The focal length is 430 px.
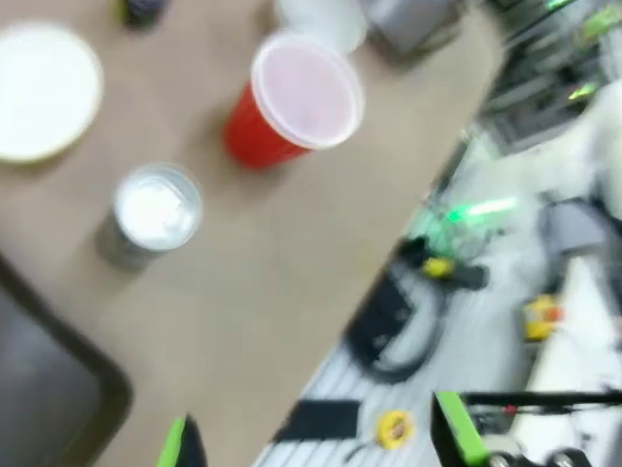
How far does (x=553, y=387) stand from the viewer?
2.582 ft

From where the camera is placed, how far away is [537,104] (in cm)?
230.8

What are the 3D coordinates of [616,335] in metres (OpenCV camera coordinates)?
(0.942, 0.304, 1.069)

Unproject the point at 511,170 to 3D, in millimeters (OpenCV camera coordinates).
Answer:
(371, -117, 736)

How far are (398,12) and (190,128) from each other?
402 millimetres

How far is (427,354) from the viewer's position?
27.18 inches

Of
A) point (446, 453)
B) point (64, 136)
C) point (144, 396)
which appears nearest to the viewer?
point (446, 453)

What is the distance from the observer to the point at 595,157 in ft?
1.93

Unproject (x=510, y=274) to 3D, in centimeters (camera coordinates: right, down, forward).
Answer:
(44.0, 8.8, 88.1)

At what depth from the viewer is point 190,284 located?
357mm

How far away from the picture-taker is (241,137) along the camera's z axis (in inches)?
14.41

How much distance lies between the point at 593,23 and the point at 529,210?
189.3 cm

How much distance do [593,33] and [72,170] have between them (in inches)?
98.45

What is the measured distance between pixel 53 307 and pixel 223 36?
0.32 meters

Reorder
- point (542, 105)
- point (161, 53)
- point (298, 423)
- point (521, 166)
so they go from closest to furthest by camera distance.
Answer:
point (161, 53) < point (298, 423) < point (521, 166) < point (542, 105)

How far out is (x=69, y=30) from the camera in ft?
1.08

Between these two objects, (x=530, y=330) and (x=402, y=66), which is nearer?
(x=402, y=66)

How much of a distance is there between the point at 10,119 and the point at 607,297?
136.4cm

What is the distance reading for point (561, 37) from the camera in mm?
1924

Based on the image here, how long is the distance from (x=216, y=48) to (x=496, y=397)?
59.7 cm

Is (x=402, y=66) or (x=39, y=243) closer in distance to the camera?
(x=39, y=243)

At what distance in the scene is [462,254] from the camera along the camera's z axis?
79.0 centimetres

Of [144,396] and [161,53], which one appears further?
[161,53]
